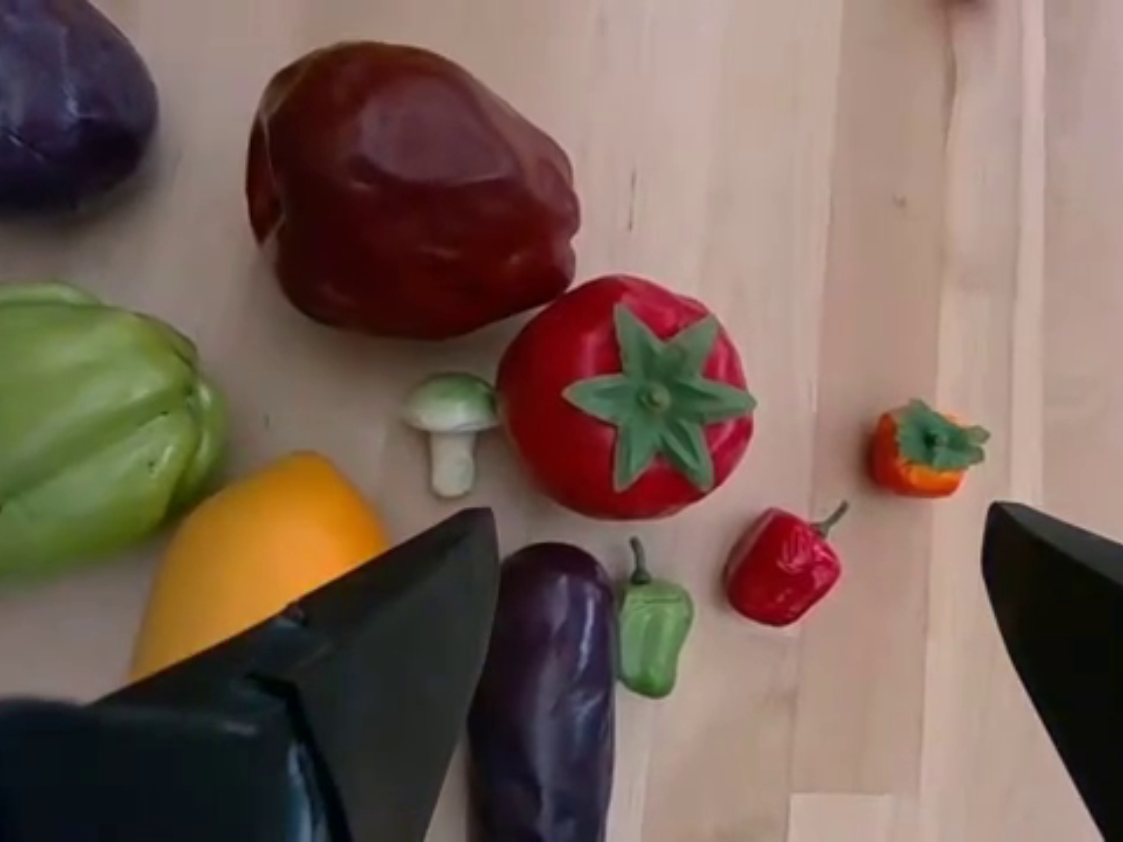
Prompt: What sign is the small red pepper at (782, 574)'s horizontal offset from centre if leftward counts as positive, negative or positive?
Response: Negative.

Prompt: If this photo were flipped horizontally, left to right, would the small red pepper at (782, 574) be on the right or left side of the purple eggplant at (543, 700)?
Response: Left.

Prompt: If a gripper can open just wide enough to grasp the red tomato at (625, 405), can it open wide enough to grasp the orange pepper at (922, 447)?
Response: Yes.

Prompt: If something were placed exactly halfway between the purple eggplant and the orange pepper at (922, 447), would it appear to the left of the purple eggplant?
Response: No.

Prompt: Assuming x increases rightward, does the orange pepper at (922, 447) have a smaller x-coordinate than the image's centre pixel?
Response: No.

